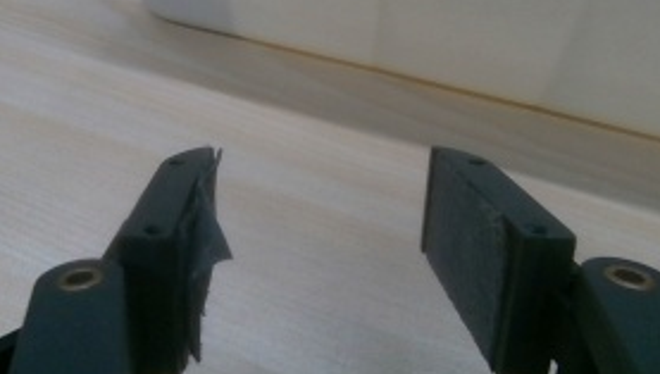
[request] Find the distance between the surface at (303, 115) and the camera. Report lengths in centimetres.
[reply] 18.3 cm.
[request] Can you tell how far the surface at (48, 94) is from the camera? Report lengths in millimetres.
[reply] 187 mm.
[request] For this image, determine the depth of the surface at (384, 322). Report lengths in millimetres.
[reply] 140 mm.
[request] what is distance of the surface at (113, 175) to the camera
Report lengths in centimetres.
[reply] 16.5 cm.
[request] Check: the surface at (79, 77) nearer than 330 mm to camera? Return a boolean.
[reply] True
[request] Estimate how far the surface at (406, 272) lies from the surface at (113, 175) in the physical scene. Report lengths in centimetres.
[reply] 9.8 cm.
